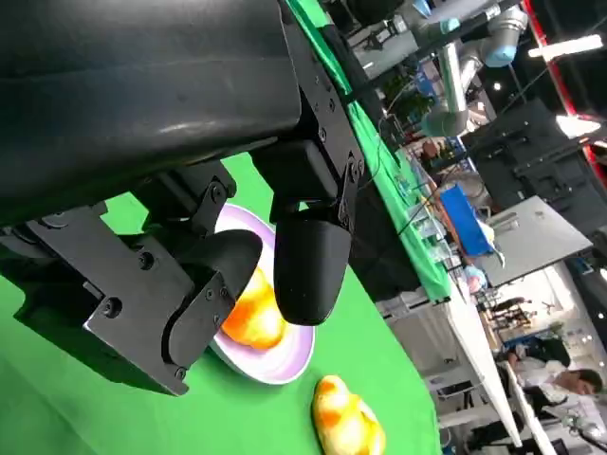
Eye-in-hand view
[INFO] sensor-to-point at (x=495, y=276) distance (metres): 1.59
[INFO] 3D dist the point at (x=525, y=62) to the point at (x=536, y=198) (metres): 4.69
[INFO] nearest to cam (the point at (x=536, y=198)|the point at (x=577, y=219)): point at (x=536, y=198)
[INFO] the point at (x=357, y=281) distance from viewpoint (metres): 0.74
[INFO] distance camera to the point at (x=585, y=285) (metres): 4.19
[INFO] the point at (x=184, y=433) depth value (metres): 0.27
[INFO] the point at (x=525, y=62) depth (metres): 5.35
